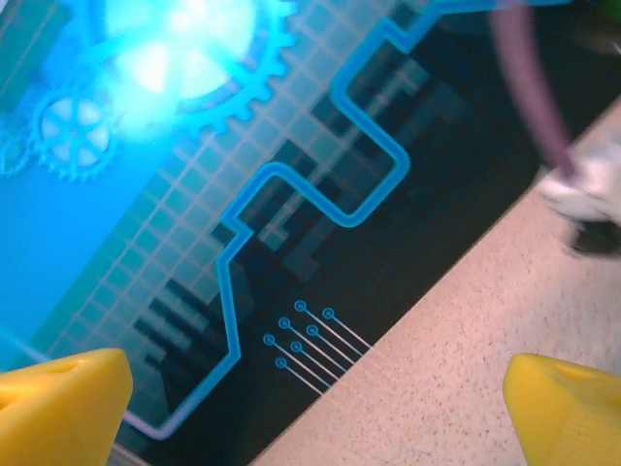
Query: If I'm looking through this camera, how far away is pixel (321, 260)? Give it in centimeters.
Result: Roughly 54.0 cm.
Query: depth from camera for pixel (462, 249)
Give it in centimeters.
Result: 52.8 cm from the camera.
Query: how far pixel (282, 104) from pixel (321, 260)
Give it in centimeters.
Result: Straight line: 21.8 cm.
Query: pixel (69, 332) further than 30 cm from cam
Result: Yes
